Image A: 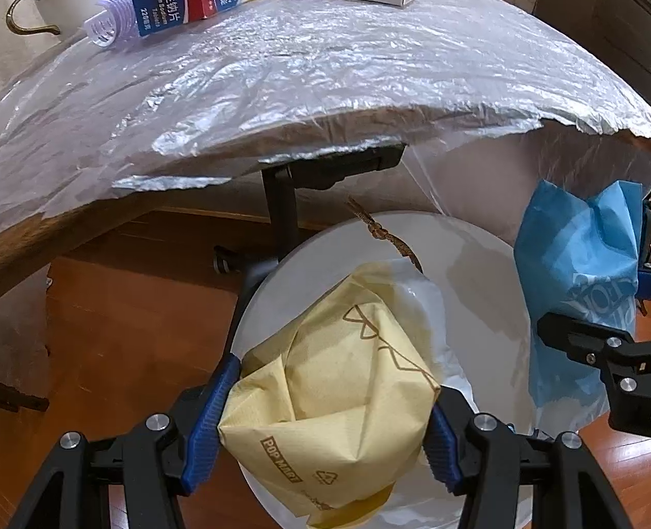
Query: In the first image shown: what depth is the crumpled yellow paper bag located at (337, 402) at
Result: Looks like 8.4 cm.
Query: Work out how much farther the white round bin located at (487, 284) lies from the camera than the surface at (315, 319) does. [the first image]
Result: It's 15.6 cm deeper.
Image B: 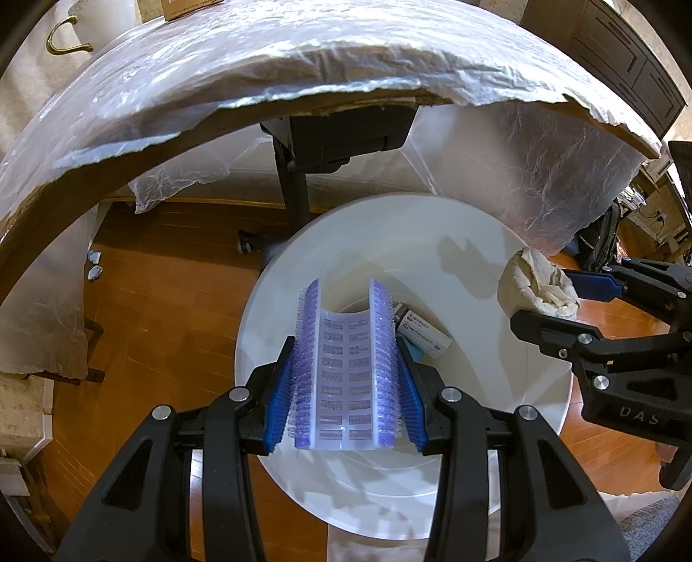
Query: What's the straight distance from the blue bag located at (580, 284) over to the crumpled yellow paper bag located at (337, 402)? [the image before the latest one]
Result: Estimated: 11.5 cm.
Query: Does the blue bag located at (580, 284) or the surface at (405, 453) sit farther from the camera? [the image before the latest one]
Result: That would be the blue bag located at (580, 284).
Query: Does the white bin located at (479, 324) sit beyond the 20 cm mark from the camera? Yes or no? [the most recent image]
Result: Yes
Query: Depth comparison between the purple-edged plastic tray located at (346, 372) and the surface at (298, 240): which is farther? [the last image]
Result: Looks like the surface at (298, 240).
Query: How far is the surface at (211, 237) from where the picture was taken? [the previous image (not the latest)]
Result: About 106.5 cm from the camera.
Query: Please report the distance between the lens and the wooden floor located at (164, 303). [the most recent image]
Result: Roughly 87.1 cm.
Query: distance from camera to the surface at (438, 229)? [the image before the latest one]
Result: 25.8 cm from the camera.
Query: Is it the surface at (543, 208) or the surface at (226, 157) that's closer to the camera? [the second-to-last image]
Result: The surface at (226, 157) is the nearer one.
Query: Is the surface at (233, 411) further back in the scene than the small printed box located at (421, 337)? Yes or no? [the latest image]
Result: No
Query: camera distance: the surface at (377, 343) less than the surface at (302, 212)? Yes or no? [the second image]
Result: Yes
